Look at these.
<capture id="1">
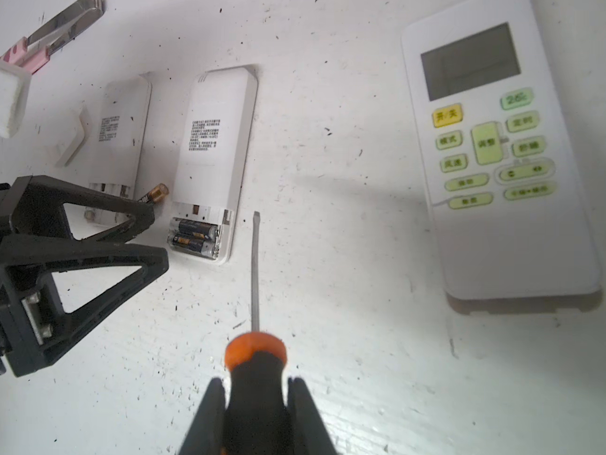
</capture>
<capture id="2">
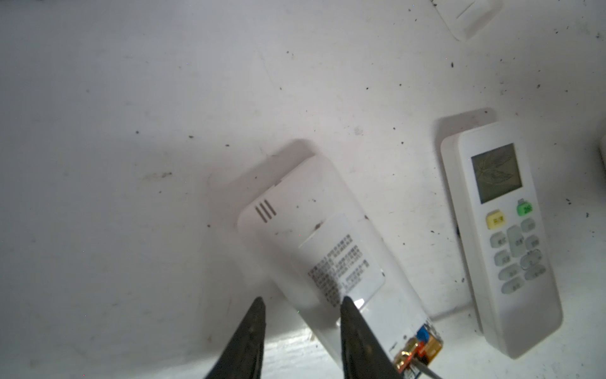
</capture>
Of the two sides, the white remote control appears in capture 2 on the right.
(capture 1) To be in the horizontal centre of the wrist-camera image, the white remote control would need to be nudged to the left.
